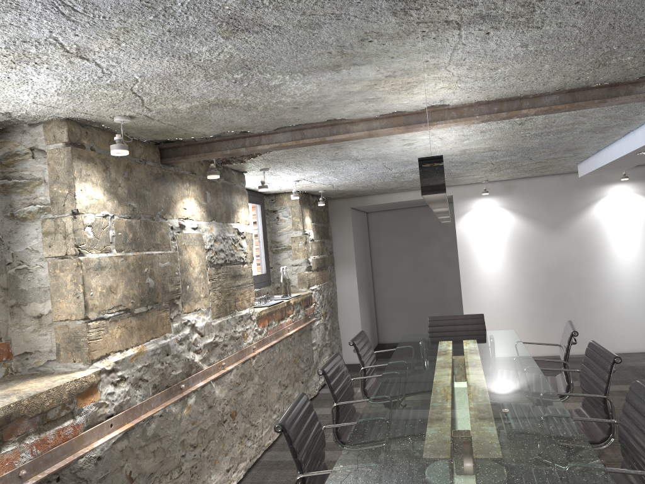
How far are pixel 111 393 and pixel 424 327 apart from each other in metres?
6.41

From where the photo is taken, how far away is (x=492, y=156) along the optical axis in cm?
468

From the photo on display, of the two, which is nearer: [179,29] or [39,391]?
[179,29]

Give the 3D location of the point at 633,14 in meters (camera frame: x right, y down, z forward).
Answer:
(0.99, -0.72, 1.77)

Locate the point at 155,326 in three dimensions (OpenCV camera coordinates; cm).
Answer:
(-86, 44, 289)

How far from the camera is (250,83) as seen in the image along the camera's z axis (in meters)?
2.13

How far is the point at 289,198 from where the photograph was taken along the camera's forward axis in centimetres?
597

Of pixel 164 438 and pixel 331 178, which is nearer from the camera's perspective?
pixel 164 438

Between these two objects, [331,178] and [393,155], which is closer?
[393,155]

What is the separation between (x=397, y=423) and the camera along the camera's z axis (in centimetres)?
245

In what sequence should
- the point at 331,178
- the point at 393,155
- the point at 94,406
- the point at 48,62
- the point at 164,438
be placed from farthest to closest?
the point at 331,178, the point at 393,155, the point at 164,438, the point at 94,406, the point at 48,62

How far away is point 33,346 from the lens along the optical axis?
95.0 inches

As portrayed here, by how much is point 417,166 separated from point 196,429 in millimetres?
2830

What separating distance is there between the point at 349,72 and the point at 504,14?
0.62m

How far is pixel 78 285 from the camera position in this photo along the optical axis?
2.36m

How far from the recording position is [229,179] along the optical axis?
4.05 meters

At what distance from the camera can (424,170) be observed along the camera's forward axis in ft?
5.40

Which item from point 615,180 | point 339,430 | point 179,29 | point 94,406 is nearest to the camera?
point 179,29

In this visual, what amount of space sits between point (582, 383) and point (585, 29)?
2127mm

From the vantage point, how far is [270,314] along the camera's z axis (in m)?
4.62

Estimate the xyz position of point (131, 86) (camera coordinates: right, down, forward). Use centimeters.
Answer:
(-70, -57, 204)

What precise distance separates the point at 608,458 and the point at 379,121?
2.63 meters

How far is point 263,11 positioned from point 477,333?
11.9 ft
